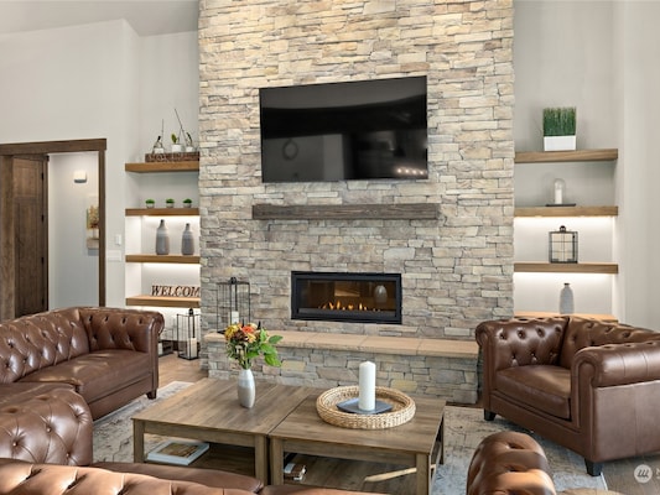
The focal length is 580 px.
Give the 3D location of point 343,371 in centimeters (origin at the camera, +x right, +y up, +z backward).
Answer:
(12, -109, -508)

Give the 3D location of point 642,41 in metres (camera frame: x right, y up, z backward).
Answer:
(2.57, 1.70, -4.81)

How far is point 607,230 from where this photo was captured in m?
5.35

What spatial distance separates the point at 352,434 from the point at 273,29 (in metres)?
4.06

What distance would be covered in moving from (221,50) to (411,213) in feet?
8.15

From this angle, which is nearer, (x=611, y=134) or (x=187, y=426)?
(x=187, y=426)

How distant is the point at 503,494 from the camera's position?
1502 millimetres

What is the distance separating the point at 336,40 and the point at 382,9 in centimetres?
49

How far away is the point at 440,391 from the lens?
4833mm

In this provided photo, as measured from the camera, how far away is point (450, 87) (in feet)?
16.7

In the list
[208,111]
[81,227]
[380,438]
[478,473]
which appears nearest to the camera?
[478,473]

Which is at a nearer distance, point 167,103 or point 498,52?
point 498,52

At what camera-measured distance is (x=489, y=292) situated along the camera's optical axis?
5090mm

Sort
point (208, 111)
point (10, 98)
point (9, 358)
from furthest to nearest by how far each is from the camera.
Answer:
point (10, 98)
point (208, 111)
point (9, 358)

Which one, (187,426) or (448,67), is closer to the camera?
(187,426)

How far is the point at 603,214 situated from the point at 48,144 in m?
5.93

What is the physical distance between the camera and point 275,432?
2.93m

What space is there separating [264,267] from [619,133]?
134 inches

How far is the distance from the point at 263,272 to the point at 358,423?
9.40 feet

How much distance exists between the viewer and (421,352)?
188 inches

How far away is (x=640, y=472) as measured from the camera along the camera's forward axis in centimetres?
331

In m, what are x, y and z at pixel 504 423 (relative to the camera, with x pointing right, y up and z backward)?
(1.25, -1.26, -4.17)

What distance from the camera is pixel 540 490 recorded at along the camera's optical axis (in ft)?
4.93
